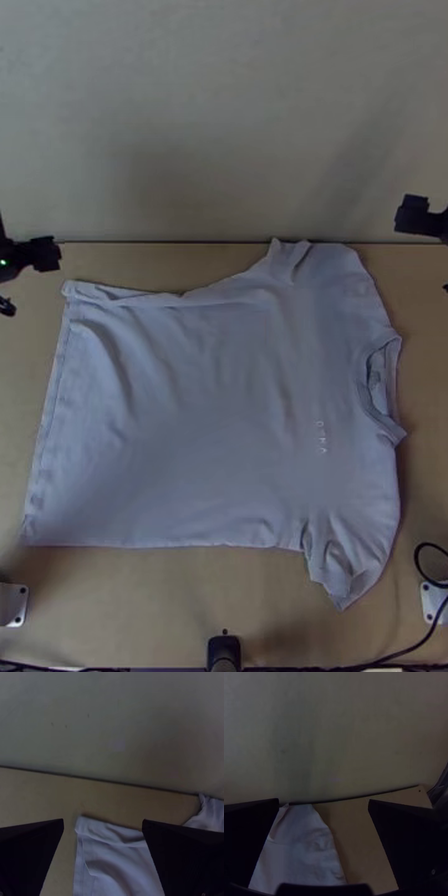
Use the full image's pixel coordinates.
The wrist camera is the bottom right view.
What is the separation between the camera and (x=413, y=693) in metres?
0.204

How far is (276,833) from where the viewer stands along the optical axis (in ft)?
1.160

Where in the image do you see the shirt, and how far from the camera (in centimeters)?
[299,846], 33.1 centimeters

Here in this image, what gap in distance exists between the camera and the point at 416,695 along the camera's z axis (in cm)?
20.6

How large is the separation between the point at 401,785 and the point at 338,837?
24.9cm

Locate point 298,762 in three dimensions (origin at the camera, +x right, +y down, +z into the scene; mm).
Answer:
(-84, -47, 310)

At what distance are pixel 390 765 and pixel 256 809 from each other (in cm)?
33.6

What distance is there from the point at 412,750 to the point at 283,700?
12.28 inches

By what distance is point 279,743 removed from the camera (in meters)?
0.266

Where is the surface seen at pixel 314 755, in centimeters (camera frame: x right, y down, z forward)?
(-4.6, -6.1, 29.9)

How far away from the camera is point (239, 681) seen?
0.500ft

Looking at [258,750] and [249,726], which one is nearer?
[249,726]

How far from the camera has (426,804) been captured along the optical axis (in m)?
0.370

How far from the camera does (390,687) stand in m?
0.196

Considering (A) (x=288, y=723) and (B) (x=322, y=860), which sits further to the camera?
(B) (x=322, y=860)

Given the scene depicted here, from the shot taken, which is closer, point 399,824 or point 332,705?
point 399,824

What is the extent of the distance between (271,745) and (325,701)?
0.145m

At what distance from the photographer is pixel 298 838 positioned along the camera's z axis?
0.345 meters
